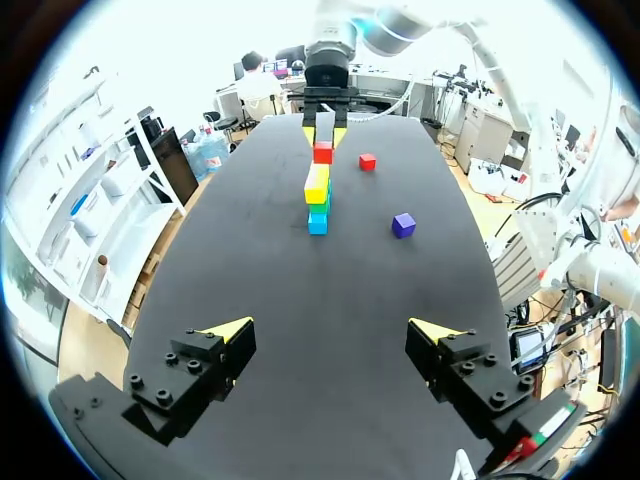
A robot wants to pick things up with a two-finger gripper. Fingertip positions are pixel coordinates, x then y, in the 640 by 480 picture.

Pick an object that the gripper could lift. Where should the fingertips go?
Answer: [[389, 225], [416, 233]]

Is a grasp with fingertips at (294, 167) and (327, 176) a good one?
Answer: No

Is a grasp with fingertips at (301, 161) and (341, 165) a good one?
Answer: Yes

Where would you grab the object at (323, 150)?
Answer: [[305, 158], [341, 155]]

